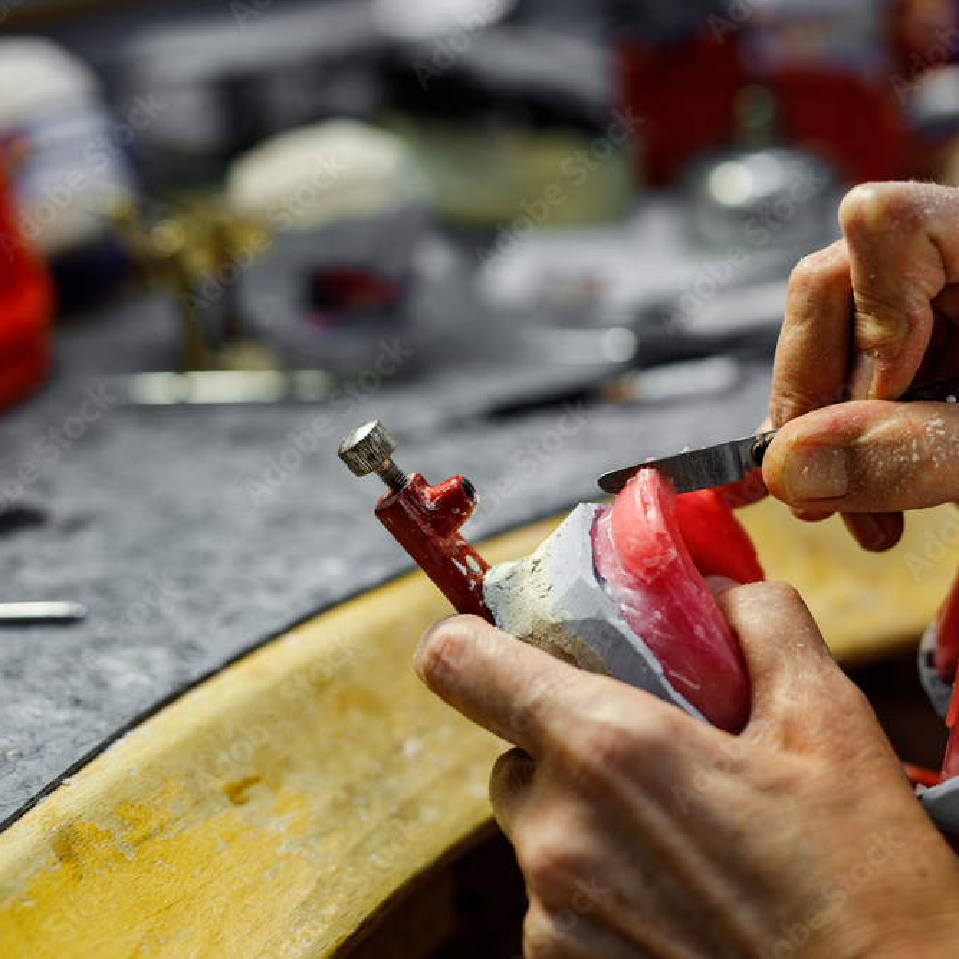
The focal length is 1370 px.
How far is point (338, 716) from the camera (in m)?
0.366
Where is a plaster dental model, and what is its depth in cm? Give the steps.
Position in the image: (591, 580)
Edge pixels: (338, 453), (735, 637)
Apparent size = √((735 − 338)² + (637 − 453)²) = 438 px
Physical size ≈ 9.2 cm
Depth = focal length × physical size ÷ apparent size = 1370 × 9.2 ÷ 438 = 28.8 cm
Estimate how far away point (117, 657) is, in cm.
37.3
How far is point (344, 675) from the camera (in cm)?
37.4
